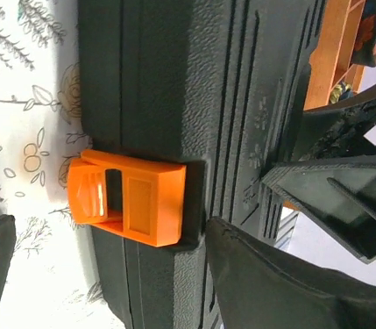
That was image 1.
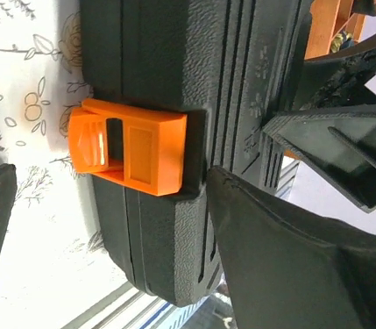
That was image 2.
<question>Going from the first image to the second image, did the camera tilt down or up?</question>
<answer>down</answer>
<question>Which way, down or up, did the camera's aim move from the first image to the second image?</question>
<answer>down</answer>
